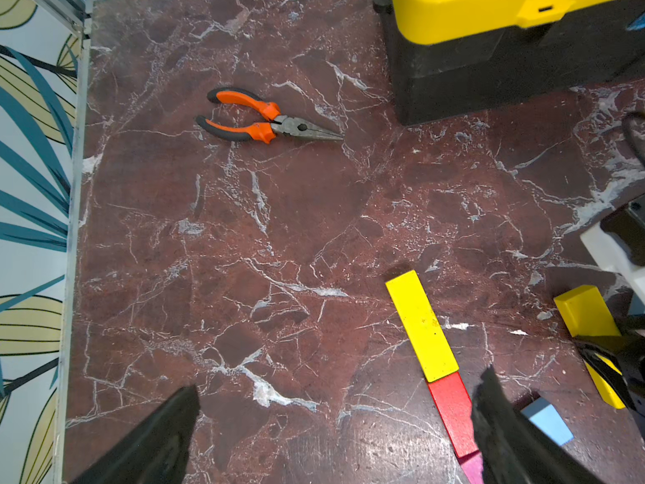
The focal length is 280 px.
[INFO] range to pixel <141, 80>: 35.0 centimetres
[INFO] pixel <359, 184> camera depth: 29.1 centimetres
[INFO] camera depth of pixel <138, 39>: 35.8 centimetres
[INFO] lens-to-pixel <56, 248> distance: 38.5 centimetres
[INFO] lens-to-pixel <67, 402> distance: 31.8 centimetres
